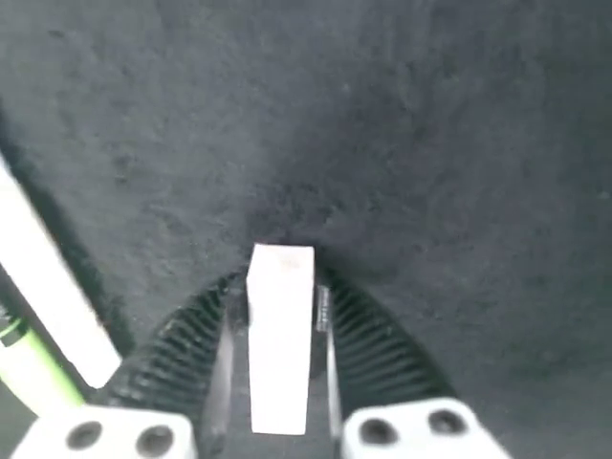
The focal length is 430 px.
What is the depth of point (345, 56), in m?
0.097
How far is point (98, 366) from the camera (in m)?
0.139
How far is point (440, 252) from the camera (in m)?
0.121
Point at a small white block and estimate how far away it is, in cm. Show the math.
Position in the image: (279, 335)
Opposite edges: (247, 337), (310, 341)
Span in pixels = sqrt((310 - 247)**2 + (341 - 337)**2) = 63 px
True span ~ 1.8 cm
Distance = focal length * true span / span in pixels = 430 * 1.8 / 63 = 12.3 cm
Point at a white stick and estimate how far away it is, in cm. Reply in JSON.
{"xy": [48, 287], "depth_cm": 12.2}
